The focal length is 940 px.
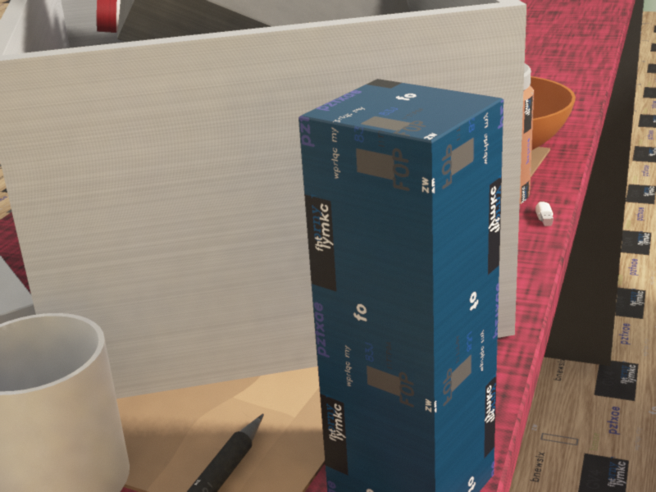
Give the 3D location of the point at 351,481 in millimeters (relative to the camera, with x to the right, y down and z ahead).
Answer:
(12, 123, 486)

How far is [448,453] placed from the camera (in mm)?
453

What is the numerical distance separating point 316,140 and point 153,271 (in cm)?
18.9

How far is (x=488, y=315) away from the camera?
0.45 meters

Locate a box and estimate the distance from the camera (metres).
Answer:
(405, 284), 0.408 metres

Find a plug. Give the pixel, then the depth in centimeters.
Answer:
[544, 213], 77.7 centimeters

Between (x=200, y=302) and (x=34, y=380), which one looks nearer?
(x=34, y=380)

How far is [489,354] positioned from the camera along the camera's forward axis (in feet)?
1.53

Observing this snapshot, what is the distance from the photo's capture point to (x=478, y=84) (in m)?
0.54

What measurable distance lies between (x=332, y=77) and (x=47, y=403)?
0.23 meters

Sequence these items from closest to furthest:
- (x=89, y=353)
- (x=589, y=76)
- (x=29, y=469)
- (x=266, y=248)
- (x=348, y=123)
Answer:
(x=348, y=123)
(x=29, y=469)
(x=89, y=353)
(x=266, y=248)
(x=589, y=76)

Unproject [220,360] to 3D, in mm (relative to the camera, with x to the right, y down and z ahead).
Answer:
(-68, 72, 591)

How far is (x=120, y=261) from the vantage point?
0.55 meters

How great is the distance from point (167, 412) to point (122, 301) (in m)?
0.07

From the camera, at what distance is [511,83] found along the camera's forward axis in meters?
0.55

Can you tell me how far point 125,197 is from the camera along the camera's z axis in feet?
1.75

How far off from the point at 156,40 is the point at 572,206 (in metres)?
0.44

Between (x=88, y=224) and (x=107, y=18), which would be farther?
(x=107, y=18)

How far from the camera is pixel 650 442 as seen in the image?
5.984ft
